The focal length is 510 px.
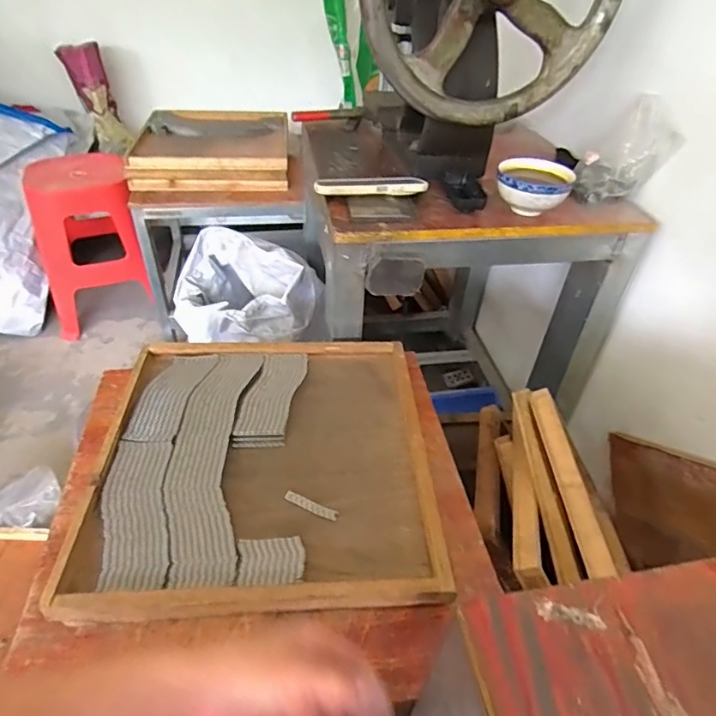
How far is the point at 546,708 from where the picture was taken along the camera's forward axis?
0.278 m

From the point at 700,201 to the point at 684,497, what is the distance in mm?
443

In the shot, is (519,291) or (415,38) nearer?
(415,38)

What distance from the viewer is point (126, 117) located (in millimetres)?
2013

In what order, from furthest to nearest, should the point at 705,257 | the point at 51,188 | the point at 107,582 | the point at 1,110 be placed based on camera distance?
the point at 1,110
the point at 51,188
the point at 705,257
the point at 107,582

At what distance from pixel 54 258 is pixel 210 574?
1.357 m

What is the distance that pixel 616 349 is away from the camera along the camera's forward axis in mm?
933

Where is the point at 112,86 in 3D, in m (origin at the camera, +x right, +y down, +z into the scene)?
(-0.952, -1.056, 1.962)

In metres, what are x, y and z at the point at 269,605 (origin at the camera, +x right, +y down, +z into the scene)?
(-0.087, 0.243, 0.496)

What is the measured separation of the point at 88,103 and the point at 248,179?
97.6 cm

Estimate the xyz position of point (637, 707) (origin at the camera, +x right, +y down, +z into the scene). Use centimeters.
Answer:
(15.5, 19.4, 28.1)

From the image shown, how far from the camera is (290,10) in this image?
209.7 cm

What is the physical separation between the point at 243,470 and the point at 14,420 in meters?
1.082

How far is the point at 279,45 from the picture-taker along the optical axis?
2.156m

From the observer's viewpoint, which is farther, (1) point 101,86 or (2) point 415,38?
(1) point 101,86

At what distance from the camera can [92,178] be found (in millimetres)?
1529

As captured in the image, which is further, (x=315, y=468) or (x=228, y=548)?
(x=315, y=468)

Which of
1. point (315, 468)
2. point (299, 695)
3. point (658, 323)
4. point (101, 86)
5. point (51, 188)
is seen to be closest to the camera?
point (299, 695)

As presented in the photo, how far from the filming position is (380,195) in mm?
761

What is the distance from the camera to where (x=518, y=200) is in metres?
0.735

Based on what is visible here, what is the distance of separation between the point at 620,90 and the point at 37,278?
1642 millimetres

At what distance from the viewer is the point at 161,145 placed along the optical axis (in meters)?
1.365

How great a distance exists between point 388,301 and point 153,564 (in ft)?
3.545
